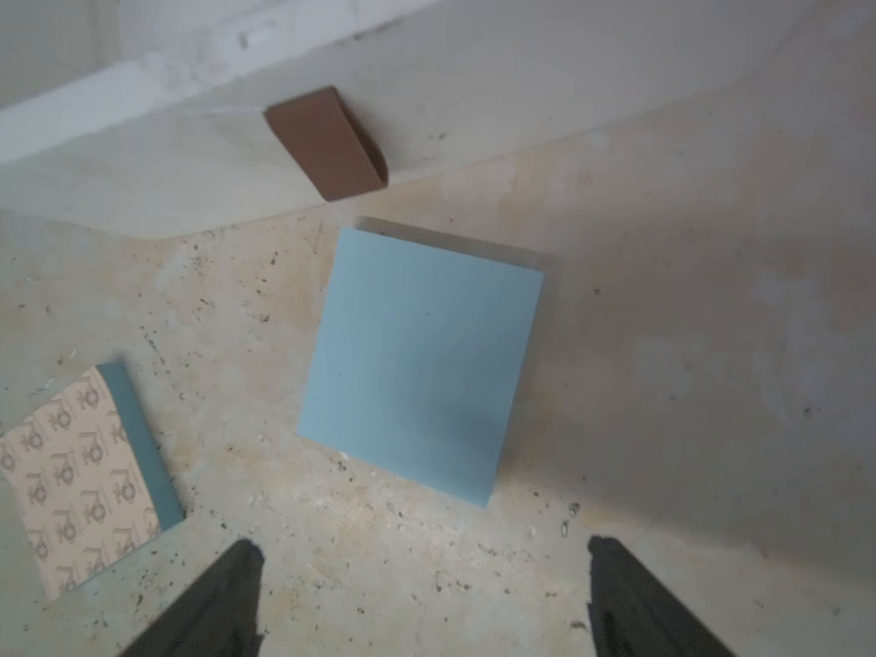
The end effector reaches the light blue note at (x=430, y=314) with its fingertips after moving 5 mm to the left, 21 mm up and 64 mm forward.
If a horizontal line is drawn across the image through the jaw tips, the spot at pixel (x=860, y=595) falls below it.
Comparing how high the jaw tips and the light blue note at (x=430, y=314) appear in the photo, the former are lower.
